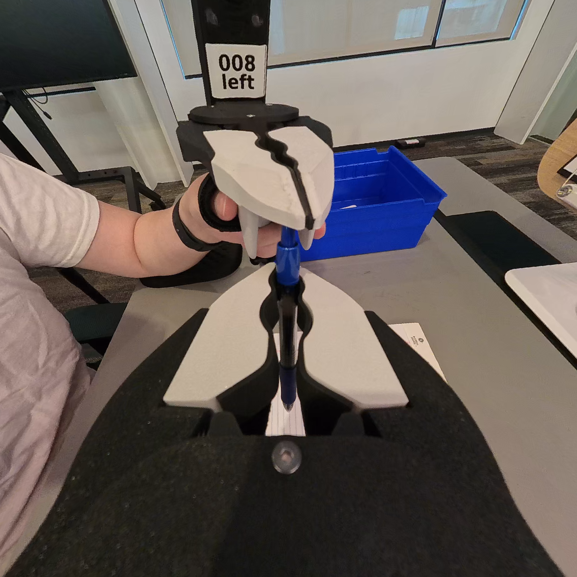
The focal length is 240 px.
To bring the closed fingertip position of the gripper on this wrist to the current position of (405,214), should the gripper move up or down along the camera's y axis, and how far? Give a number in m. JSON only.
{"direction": "up", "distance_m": 0.101}

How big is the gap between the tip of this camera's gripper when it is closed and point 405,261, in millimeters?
334

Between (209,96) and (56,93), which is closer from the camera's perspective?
(209,96)

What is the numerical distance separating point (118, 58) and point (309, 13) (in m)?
1.769

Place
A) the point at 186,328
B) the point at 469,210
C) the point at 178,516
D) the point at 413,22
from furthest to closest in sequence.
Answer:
the point at 413,22
the point at 469,210
the point at 186,328
the point at 178,516

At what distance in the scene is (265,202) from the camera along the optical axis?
9.4 centimetres

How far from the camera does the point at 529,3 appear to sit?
6.640 feet

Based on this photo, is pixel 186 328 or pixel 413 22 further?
pixel 413 22

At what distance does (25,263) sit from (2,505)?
0.257 m

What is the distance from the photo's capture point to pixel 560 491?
206 mm

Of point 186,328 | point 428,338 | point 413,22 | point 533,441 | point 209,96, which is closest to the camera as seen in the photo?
point 186,328

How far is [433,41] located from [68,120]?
134.10 inches

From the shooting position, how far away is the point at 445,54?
2.198 metres

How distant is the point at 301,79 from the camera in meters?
2.223

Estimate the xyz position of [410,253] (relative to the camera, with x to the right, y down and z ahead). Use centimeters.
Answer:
(21.2, -6.0, 42.0)

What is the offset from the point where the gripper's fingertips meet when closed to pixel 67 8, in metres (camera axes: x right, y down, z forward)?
(-0.892, -1.117, 0.833)

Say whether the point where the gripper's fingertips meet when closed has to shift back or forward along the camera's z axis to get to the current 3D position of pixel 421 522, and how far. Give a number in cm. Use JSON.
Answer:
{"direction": "back", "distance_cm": 10.2}

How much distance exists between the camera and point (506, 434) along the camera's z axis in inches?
9.30

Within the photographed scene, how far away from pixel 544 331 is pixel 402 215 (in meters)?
0.230

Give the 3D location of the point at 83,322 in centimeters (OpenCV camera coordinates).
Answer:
(-43.0, 7.1, 50.8)

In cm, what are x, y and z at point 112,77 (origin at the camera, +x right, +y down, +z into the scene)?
(-83.0, -99.4, 114.2)

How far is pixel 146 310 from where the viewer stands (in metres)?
0.388

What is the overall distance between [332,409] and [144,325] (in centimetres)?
37.9

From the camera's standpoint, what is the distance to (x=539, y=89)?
222.0 cm

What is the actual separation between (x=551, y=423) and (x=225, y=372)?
343 mm

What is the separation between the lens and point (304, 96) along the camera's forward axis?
7.603 ft

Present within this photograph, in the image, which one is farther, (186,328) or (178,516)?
(186,328)
